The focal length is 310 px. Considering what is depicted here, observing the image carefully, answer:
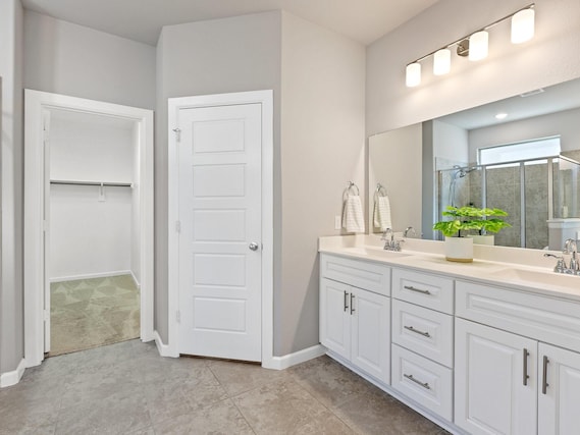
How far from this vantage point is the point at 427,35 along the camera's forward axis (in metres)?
2.29

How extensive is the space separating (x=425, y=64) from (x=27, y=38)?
121 inches

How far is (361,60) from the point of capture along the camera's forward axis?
279 centimetres

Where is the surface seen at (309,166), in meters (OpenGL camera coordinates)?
(0.16, 0.41, -2.49)

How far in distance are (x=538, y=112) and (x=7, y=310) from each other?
3629 millimetres

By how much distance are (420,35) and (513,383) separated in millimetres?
2361

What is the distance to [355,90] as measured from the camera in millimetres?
2761

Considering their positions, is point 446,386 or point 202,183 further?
point 202,183

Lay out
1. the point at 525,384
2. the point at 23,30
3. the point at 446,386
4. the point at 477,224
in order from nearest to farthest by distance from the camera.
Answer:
1. the point at 525,384
2. the point at 446,386
3. the point at 477,224
4. the point at 23,30

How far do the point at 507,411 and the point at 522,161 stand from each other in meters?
1.38

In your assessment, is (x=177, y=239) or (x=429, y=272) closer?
(x=429, y=272)

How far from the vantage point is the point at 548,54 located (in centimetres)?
169

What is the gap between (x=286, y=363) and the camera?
2.38m

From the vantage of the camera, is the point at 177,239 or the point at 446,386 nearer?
the point at 446,386

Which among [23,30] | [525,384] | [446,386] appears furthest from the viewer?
[23,30]

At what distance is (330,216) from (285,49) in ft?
4.47

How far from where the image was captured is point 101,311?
3.60 metres

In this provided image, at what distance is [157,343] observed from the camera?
2739 mm

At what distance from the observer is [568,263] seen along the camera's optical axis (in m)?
1.61

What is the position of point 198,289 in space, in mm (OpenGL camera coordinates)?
(-749, -591, -2509)

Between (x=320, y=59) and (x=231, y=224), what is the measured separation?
155cm

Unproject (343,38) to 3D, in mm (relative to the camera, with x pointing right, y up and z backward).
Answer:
(463, 1566, -2667)

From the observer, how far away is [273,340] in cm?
238
